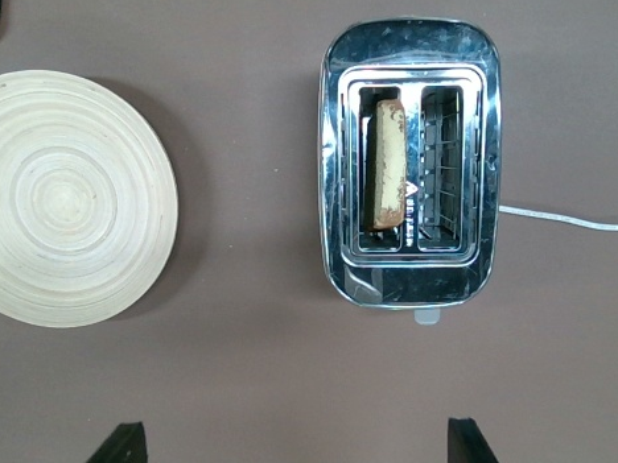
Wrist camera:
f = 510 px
Give the 3D distance separating pixel column 334, row 338 and the toaster at pixel column 411, row 162. I need it in millimetres. Number only.
Answer: 295
Give the 3D distance separating pixel column 324, row 367 and pixel column 163, row 213. I need it in millimetres. Number only.
Answer: 278
Give the 3D distance separating pixel column 259, row 152 and pixel column 186, row 23. I need it in millimetres. Number only.
Answer: 171
Give the 3D distance separating pixel column 576, row 190 and pixel column 301, row 54. I need it in millimetres. Number only.
Answer: 364
Let me know the depth of the toaster at pixel column 411, row 162. I need it in millimetres. Number only.
Answer: 432
Give me the range from the camera to pixel column 186, row 23. I need it in millimetres. Number only.
Answer: 608
